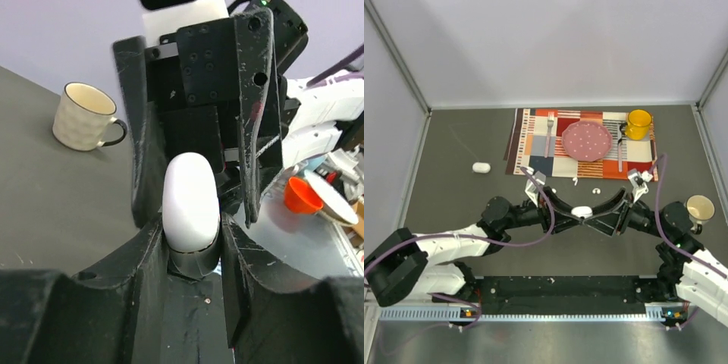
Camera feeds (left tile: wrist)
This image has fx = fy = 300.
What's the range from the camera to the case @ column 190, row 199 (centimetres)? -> 11.3 cm
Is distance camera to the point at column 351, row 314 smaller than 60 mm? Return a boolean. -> true
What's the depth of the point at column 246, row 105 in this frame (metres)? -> 0.159 m
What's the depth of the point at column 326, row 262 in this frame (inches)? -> 27.5 in
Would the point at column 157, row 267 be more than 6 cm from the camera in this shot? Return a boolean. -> true
